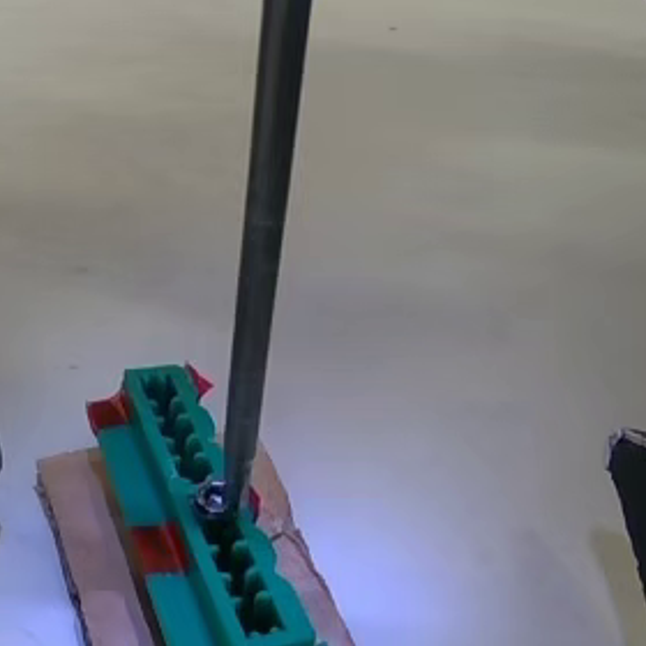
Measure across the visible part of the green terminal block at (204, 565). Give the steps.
Actual size ≈ 1.4 cm
Endpoints: (148, 592), (265, 537)
Size in pixels = sqrt((265 - 148)^2 + (592 - 537)^2) = 129 px
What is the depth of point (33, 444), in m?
0.126
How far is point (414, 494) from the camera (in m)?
0.121
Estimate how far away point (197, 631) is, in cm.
9.3
